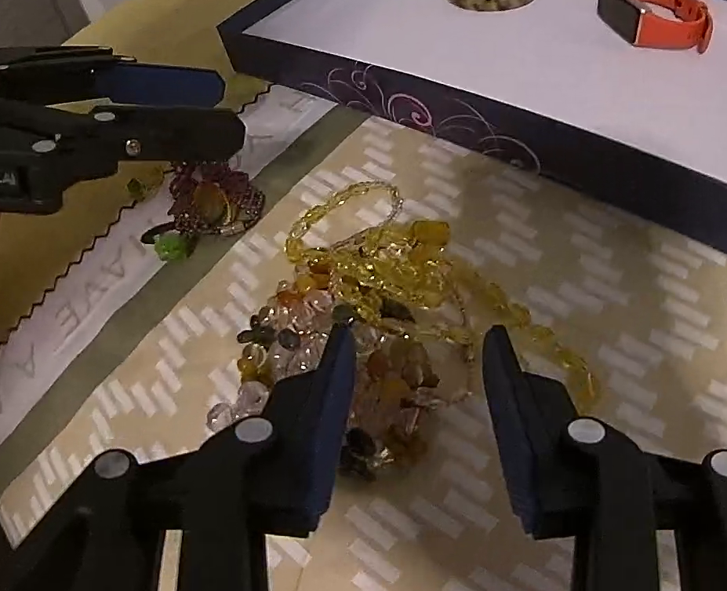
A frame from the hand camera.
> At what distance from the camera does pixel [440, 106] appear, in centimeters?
17.8
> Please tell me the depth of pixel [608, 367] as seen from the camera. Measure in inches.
5.2
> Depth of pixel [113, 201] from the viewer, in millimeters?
227
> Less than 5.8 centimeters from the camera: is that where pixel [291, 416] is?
No
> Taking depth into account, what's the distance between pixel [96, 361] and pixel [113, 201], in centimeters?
9.4
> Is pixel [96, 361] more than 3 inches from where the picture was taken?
Yes
